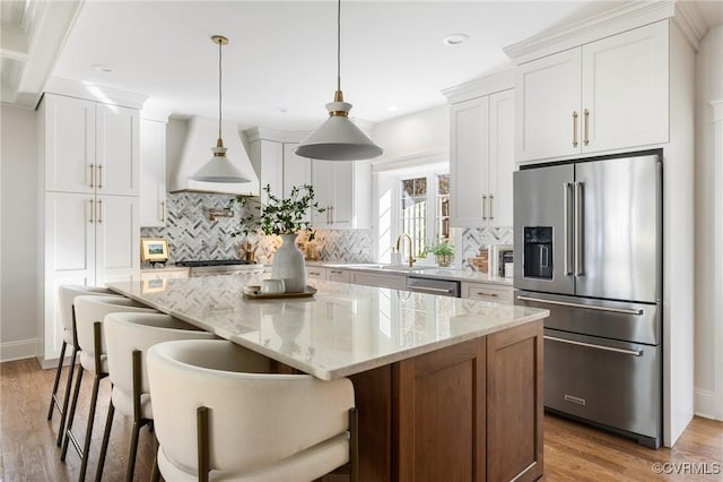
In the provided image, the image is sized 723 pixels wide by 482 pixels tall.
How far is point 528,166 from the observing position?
3201mm

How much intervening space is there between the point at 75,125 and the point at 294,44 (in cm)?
238

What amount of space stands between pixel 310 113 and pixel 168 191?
1.90 m

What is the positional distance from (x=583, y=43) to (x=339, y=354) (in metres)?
2.69

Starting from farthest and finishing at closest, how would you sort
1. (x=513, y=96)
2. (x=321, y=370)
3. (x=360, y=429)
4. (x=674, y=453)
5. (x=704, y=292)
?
1. (x=513, y=96)
2. (x=704, y=292)
3. (x=674, y=453)
4. (x=360, y=429)
5. (x=321, y=370)

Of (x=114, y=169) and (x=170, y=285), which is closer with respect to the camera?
(x=170, y=285)

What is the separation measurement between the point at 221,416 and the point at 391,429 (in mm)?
548

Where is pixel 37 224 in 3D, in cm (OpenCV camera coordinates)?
(-318, -16, 435)

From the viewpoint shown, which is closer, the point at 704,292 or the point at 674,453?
the point at 674,453

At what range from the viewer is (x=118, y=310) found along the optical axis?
7.21 ft

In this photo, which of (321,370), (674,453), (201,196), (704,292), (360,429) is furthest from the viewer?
(201,196)

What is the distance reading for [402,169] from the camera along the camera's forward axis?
5.09 meters

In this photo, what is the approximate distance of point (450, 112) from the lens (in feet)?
13.8

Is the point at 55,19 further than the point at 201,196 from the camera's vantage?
No

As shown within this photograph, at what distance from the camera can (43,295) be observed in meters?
4.03

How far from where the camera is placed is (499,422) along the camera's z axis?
5.93 feet

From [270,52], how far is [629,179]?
260 centimetres

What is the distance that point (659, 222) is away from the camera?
8.34ft

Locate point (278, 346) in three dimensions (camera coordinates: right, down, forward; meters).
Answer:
(-0.26, 0.33, 1.40)

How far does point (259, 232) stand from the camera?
5.96 m

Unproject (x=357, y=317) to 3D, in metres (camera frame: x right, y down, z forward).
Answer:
(-0.02, 0.33, 1.90)

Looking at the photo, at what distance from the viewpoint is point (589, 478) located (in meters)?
2.22

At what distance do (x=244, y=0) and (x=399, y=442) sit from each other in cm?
253
